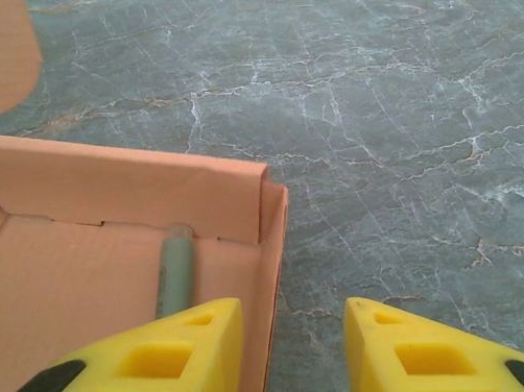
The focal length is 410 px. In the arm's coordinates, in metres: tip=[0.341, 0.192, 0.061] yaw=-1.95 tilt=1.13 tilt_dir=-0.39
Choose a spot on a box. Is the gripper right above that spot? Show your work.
Box: pixel (63, 221)
Going straight down, the gripper lands at: (289, 366)
Offset right in the image ≈ -0.087 m
Offset up in the image ≈ 0.048 m
Image right, in the arm's axes = (cos(yaw), sin(yaw)) = (cos(-1.95), sin(-1.95)) = (-0.370, -0.929)
Image up, in the arm's axes = (-sin(yaw), cos(yaw)) = (0.929, -0.370)
Move = offset right × image right + offset up × image up = -0.087 × (-0.370, -0.929) + 0.048 × (0.929, -0.370) = (0.077, 0.063) m
Target = tip + move = (0.341, 0.192) + (0.077, 0.063) = (0.418, 0.255) m
Distance to move = √(0.077² + 0.063²) = 0.099 m
Lined up (within 0.02 m)? 0.099 ≥ 0.02, so no
